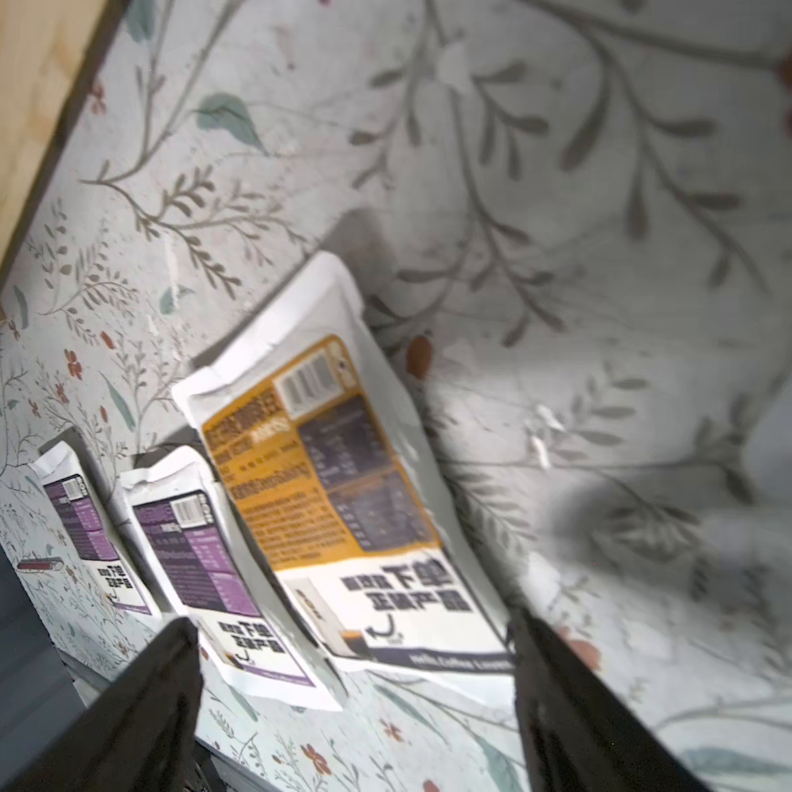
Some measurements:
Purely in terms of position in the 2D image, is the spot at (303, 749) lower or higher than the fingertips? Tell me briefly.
The spot at (303, 749) is lower in the 2D image.
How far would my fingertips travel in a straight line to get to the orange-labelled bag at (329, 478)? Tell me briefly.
roughly 4.1 centimetres
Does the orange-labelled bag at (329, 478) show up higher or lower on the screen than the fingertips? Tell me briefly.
In the 2D image, the orange-labelled bag at (329, 478) appears higher than the fingertips.
